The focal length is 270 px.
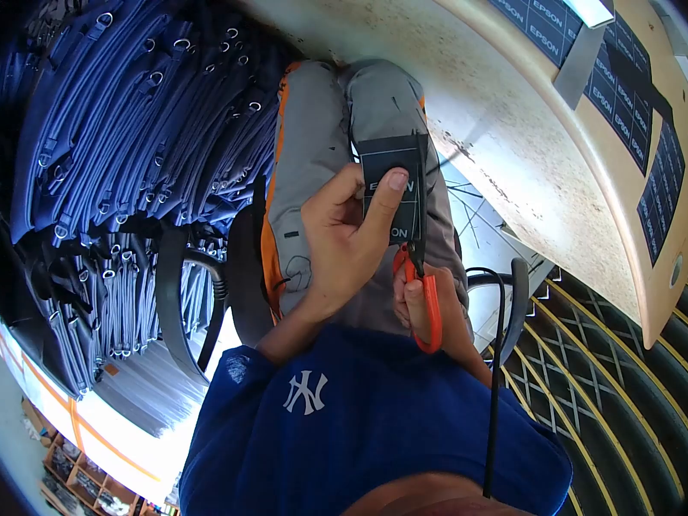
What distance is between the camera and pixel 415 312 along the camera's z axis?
0.23 m

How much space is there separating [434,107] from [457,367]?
0.44m

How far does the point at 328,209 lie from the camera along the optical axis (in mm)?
180

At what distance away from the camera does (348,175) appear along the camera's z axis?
0.565 ft

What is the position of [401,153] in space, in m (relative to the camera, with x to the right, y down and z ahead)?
(0.038, -0.071, 0.165)

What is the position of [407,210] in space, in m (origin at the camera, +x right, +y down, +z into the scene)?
(0.047, -0.035, 0.189)

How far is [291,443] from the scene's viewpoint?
167 millimetres

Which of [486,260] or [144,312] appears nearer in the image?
[144,312]

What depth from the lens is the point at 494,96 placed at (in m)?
0.23

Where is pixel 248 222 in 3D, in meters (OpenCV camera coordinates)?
(-0.182, -0.067, 0.478)

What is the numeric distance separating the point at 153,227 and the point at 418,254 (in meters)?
0.58

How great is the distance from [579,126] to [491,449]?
25.4 cm

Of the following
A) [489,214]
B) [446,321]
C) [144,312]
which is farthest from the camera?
[489,214]

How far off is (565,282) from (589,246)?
857mm

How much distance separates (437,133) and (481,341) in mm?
979

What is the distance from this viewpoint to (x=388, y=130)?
33.7 centimetres

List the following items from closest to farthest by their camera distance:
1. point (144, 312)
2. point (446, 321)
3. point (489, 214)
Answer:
point (446, 321) → point (144, 312) → point (489, 214)

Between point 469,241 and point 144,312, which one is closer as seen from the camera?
point 144,312

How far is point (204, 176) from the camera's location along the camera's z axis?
1.654ft

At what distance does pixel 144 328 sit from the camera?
21.89 inches

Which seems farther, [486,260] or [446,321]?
[486,260]

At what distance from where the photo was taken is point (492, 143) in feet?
1.20

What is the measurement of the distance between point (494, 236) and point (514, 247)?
11.5 centimetres
